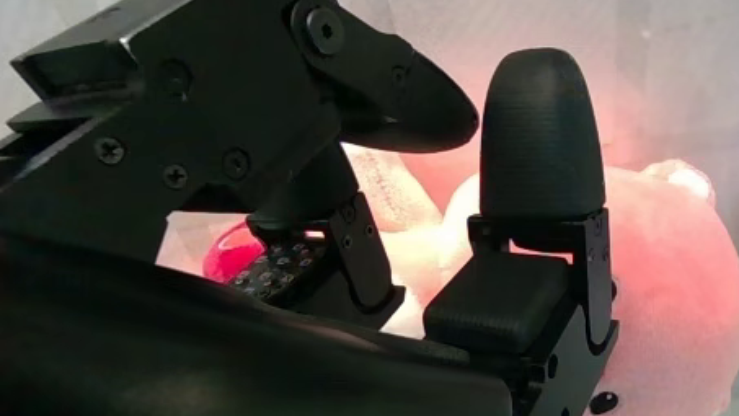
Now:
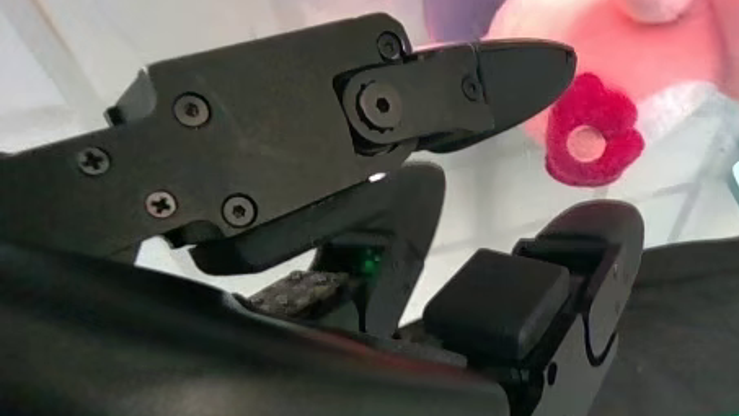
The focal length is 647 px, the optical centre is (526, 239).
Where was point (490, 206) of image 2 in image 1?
out of view
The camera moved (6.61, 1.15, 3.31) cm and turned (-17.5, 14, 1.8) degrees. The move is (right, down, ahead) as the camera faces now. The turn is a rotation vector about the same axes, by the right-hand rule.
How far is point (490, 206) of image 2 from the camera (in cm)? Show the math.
Same point in image 1: out of view, so can't triangulate
Estimated depth ≈ 42.3 cm
